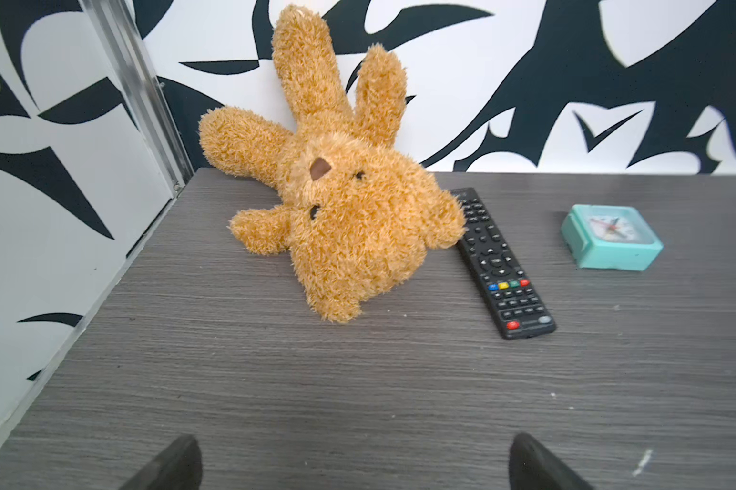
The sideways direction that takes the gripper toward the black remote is right.
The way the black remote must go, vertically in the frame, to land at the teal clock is up.
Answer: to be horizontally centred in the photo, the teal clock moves left.
